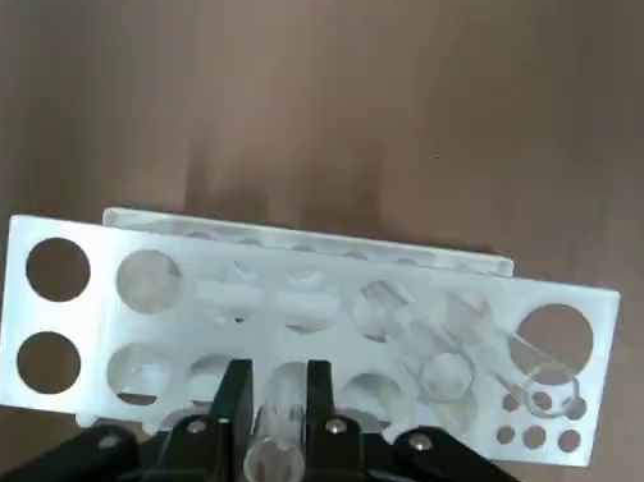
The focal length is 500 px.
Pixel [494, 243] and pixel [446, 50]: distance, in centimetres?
11 cm.
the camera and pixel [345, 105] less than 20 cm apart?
No.
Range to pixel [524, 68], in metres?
0.27 m.
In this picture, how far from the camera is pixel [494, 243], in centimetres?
28 cm.
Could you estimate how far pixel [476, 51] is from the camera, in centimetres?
27 cm.
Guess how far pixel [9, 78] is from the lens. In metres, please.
0.26 m.
